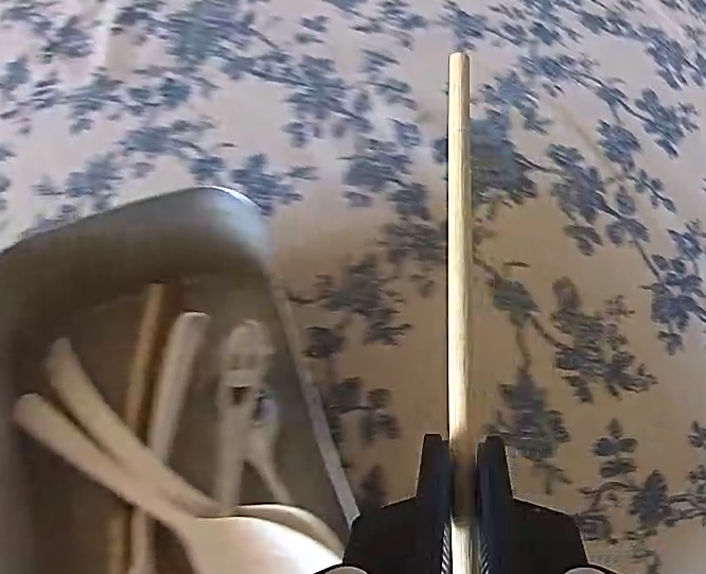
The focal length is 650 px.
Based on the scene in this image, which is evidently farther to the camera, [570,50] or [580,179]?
[570,50]

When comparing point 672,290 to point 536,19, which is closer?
point 672,290

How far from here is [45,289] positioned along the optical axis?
0.26m

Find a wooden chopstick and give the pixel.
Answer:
(460, 253)

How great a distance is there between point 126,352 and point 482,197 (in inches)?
7.04

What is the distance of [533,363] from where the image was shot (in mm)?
260

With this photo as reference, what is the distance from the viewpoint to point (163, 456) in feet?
0.76

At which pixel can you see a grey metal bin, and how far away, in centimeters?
(127, 237), 25.6 centimeters

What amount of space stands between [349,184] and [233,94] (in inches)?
3.89

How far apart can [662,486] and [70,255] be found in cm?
25.4

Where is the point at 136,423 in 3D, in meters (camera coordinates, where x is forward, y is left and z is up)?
(0.246, 0.088, -0.053)

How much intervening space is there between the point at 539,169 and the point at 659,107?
0.10 metres

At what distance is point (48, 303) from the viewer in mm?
262

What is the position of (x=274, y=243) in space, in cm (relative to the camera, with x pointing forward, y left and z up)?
(29.9, 3.7, 2.0)

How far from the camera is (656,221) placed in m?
0.30

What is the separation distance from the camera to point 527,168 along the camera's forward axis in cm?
32.1

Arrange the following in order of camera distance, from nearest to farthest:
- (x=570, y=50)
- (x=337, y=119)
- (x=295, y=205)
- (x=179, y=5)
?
1. (x=295, y=205)
2. (x=337, y=119)
3. (x=570, y=50)
4. (x=179, y=5)

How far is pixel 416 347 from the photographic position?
0.873ft

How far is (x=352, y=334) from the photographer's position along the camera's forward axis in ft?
0.89
